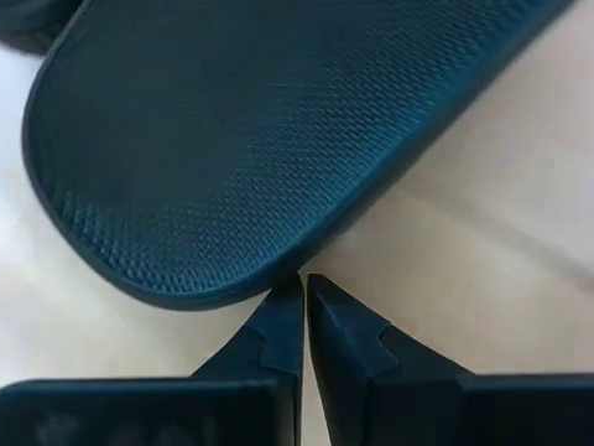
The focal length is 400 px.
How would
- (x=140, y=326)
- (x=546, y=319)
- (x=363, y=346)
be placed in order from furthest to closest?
1. (x=140, y=326)
2. (x=546, y=319)
3. (x=363, y=346)

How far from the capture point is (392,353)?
66mm

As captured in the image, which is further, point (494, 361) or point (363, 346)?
point (494, 361)

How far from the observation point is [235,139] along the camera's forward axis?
11.3cm

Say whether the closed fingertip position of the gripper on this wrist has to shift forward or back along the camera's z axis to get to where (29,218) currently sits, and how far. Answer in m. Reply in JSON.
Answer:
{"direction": "forward", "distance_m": 0.036}

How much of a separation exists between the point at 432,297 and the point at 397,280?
10 millimetres

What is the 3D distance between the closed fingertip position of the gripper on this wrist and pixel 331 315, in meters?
0.028

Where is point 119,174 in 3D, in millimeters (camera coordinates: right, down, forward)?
(-54, -15, 119)

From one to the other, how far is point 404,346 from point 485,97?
0.246 ft

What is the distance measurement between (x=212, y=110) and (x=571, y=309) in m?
0.108

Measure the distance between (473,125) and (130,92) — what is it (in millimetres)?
100

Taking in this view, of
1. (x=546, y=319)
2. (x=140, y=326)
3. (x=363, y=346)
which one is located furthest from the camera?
(x=140, y=326)

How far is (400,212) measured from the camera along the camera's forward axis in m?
0.113

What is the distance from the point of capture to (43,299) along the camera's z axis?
0.467 feet

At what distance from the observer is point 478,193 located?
108mm

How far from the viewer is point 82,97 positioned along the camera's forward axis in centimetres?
12.3

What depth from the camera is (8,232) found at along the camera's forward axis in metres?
0.148

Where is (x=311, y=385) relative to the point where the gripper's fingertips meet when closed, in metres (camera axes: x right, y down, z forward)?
(-0.001, 0.029, 0.009)

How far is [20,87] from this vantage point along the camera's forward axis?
14.9cm

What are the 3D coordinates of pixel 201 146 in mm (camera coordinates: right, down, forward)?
(-28, -22, 115)

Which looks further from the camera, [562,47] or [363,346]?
[562,47]

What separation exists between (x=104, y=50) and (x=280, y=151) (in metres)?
0.067

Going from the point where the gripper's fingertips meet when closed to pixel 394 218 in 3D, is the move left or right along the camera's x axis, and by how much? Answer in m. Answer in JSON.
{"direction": "right", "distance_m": 0.022}

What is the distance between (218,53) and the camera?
0.117 metres

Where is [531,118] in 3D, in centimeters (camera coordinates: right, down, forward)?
(6.0, -2.7, 10.6)

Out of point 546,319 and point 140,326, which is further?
point 140,326

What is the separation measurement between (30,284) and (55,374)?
3.5 cm
